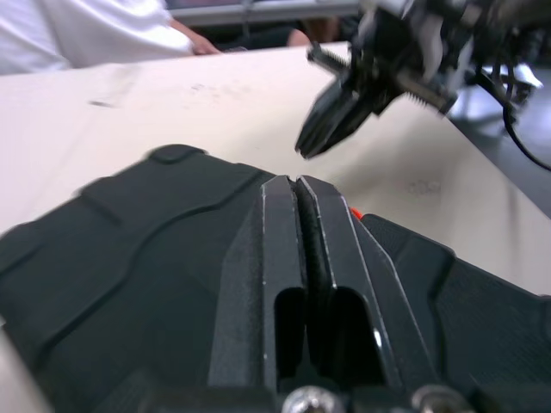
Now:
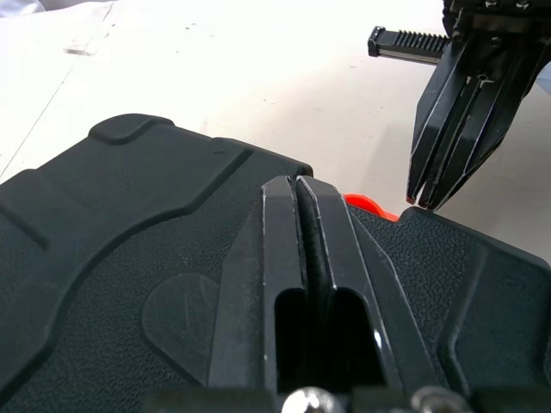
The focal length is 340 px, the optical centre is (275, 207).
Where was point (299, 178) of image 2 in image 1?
on the gripper
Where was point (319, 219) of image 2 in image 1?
on the gripper
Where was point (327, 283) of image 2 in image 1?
on the gripper
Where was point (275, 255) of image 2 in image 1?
on the gripper
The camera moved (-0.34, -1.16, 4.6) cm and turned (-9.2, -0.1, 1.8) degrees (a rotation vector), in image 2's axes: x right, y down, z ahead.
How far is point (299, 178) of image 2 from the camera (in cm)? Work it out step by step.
Same point in image 1: it moves with the camera, so can't triangulate
Depth by eye ≈ 8.9 cm
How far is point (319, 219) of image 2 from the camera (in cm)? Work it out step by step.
Same point in image 1: it moves with the camera, so can't triangulate
Depth by eye ≈ 6.8 cm
